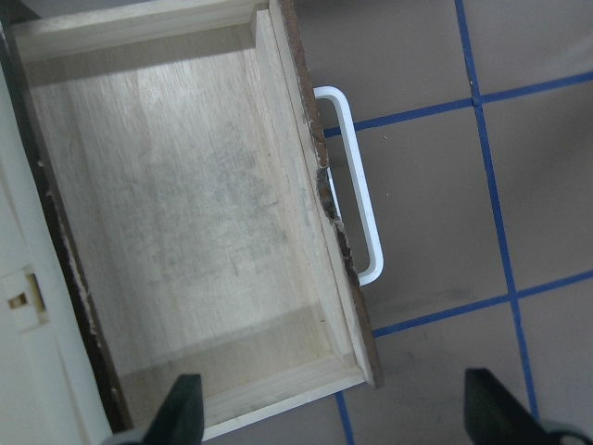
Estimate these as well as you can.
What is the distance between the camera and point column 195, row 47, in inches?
Maybe 13.6 in.

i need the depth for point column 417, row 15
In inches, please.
Roughly 18.7 in.

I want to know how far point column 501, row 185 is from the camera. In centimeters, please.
Close to 50.4 cm.

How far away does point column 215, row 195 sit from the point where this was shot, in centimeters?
It's 35.9 cm away.

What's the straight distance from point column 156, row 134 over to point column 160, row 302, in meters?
It comes to 0.137 m.

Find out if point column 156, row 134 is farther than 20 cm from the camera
Yes.

